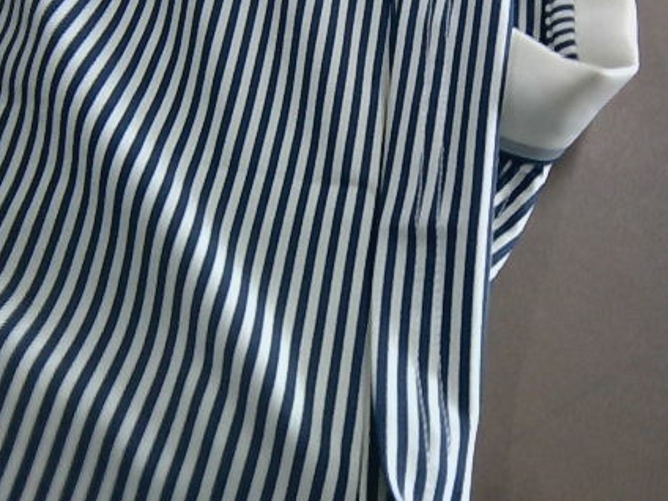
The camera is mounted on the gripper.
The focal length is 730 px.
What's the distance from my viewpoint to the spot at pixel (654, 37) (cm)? Somewhere near 27.3 cm.
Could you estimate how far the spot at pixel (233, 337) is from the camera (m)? 0.211 m from the camera.
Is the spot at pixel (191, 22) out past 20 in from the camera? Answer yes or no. no
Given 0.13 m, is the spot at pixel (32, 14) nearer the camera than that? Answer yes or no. no
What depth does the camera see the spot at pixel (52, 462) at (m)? Its depth is about 0.207 m.
